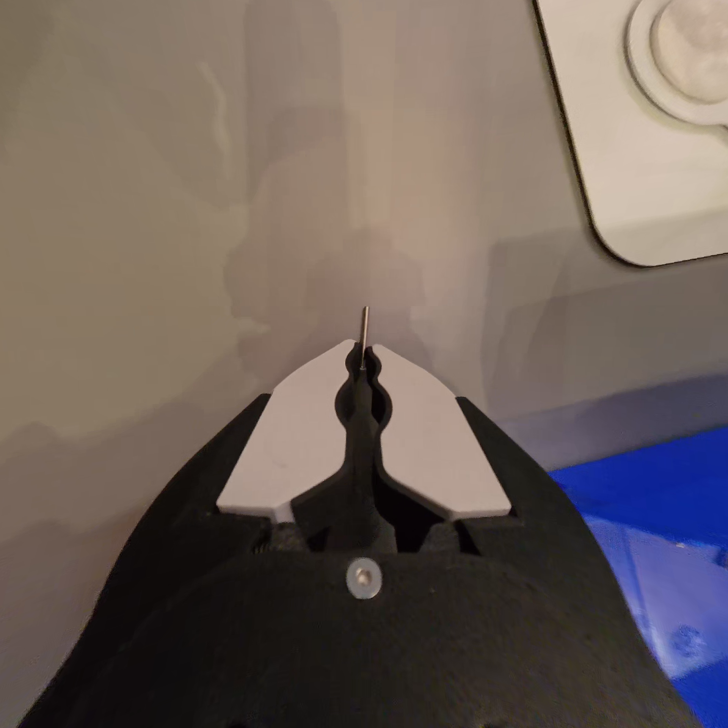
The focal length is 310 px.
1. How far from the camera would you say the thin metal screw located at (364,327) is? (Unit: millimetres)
About 148 mm.
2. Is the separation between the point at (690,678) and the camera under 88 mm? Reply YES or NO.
NO.
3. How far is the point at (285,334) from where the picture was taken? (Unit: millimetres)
About 147 mm.
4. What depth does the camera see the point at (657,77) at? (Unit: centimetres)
About 16.7 cm.
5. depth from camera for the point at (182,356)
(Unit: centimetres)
About 14.1 cm.
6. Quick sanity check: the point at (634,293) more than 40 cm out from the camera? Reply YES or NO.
NO.
